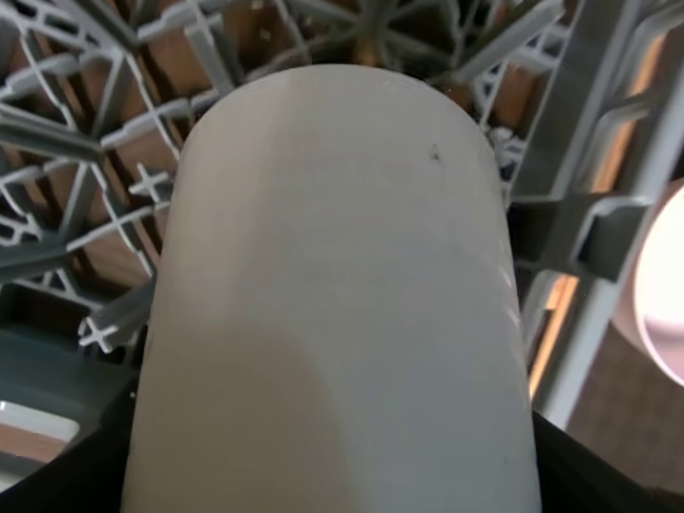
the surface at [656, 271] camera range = 271 millimetres.
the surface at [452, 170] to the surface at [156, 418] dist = 64 millimetres.
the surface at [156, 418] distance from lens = 69 millimetres.
